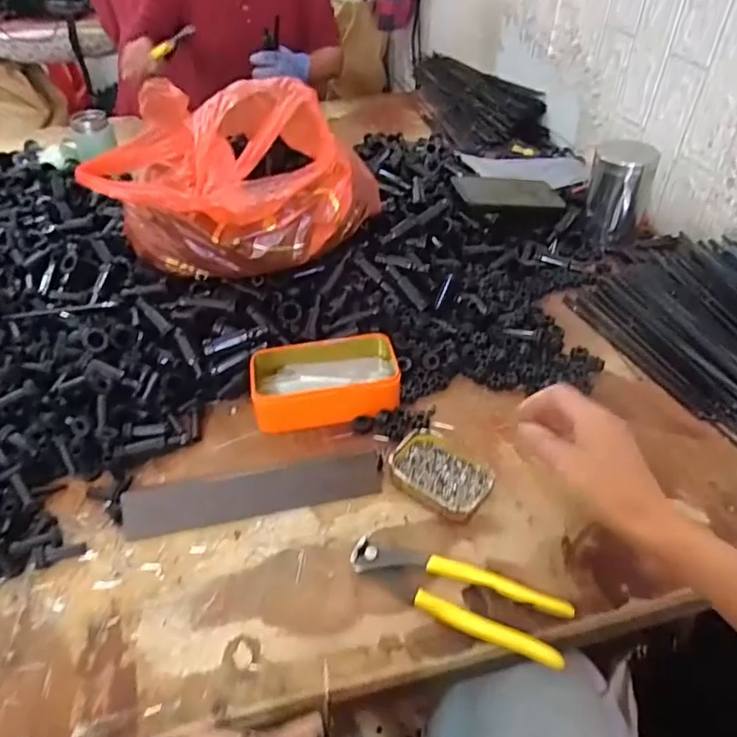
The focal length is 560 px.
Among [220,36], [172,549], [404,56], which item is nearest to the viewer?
[172,549]

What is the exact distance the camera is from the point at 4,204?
785mm

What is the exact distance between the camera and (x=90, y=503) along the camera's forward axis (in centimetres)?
50.0

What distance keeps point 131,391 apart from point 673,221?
714mm

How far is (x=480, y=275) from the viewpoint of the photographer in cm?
68.4

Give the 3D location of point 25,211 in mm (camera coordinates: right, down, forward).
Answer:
(-466, -213, 767)

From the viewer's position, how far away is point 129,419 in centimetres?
53.9

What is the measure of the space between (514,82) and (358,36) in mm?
724

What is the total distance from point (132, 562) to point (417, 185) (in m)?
0.555

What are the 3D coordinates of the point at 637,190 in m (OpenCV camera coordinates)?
(0.343, -0.227, 0.719)

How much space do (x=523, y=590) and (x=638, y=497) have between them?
11.1cm

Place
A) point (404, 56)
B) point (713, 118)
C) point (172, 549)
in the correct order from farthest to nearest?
1. point (404, 56)
2. point (713, 118)
3. point (172, 549)

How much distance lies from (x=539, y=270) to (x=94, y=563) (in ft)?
1.917

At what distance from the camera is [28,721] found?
37.8cm

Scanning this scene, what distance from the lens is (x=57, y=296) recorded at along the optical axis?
0.639 metres

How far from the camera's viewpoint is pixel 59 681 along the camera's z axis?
1.299ft

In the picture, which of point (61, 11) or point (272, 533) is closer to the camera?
point (272, 533)

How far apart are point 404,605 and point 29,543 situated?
0.309 meters

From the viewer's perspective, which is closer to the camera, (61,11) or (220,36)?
(220,36)

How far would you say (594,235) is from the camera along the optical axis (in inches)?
30.35

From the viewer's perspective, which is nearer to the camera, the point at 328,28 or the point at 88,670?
the point at 88,670

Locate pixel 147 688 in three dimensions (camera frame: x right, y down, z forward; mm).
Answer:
(-155, 224, 395)

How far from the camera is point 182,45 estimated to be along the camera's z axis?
1.214 m
